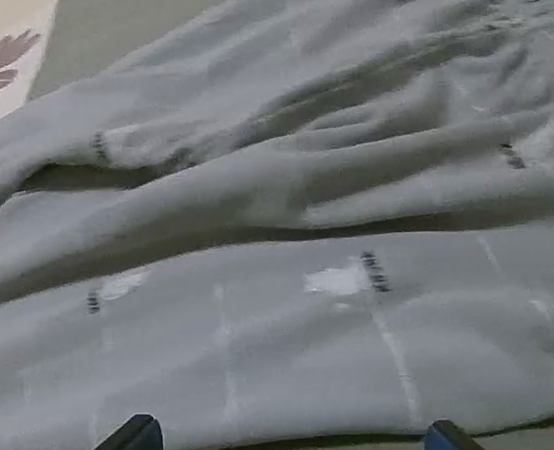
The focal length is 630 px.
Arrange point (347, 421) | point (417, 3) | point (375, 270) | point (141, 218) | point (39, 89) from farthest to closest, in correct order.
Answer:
point (39, 89) > point (417, 3) > point (141, 218) > point (375, 270) > point (347, 421)

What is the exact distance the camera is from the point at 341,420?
186mm

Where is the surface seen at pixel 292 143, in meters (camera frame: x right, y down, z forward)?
(0.006, -0.031, 0.237)

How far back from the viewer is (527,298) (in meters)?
0.188

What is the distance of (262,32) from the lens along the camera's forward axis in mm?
318

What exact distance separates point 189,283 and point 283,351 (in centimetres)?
5.1

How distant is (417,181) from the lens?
0.225 m

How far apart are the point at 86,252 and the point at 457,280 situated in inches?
5.90

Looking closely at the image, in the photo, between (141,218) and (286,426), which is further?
(141,218)

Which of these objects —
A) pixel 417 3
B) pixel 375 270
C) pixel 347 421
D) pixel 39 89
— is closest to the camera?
pixel 347 421

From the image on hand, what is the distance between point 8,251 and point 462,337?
21.5 cm

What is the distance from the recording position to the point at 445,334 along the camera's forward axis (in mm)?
190

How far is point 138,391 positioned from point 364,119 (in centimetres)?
13.4

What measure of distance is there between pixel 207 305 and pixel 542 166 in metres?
0.131

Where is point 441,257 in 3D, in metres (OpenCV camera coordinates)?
(0.056, 0.011, 0.209)

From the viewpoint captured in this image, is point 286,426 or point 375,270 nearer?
point 286,426

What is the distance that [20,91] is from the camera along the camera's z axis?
0.418 metres

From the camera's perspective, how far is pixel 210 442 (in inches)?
7.72

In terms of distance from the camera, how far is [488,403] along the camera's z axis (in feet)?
0.562

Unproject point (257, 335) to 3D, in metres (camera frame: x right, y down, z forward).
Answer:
(-0.007, 0.038, 0.215)

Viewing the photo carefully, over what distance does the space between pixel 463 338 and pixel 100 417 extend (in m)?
0.131

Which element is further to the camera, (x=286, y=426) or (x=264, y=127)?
(x=264, y=127)

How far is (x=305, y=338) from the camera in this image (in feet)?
0.683
